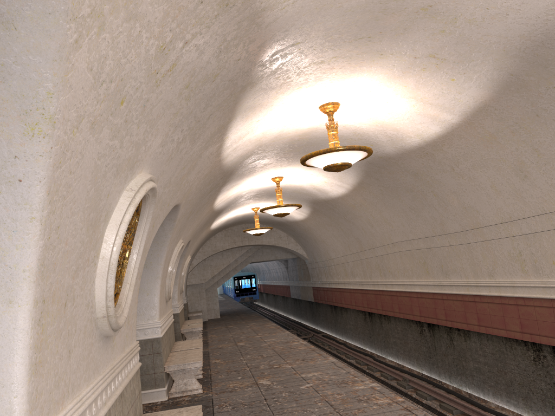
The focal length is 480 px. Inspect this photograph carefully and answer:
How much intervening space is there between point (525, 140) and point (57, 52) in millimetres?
5883

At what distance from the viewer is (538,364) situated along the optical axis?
7.38 m

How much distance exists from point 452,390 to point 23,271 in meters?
9.56

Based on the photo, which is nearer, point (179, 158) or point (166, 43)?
point (166, 43)

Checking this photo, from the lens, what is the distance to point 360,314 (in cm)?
1563

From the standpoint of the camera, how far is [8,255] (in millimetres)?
1876

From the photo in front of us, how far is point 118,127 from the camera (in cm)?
250

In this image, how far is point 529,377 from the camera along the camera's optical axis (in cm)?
762

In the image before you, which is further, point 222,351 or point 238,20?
point 222,351

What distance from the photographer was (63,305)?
237 cm

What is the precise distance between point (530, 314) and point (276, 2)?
629 centimetres

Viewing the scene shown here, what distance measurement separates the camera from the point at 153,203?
3.97 meters

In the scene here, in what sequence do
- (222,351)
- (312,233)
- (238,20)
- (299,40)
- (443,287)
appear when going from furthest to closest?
(312,233)
(222,351)
(443,287)
(299,40)
(238,20)

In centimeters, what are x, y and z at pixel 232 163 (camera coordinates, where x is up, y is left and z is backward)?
(73, 74, -799)

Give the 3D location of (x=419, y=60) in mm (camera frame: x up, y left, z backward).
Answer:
(1661, -1600, -5425)

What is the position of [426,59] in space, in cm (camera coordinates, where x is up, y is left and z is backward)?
(166, -167, -539)

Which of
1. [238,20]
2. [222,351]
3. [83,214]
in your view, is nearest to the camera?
[83,214]

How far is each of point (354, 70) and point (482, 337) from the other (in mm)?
5864

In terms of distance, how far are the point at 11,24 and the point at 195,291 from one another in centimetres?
2086

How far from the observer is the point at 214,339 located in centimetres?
1458

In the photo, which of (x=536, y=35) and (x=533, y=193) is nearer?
(x=536, y=35)

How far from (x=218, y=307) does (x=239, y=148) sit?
16489 millimetres

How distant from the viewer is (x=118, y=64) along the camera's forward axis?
2.11m
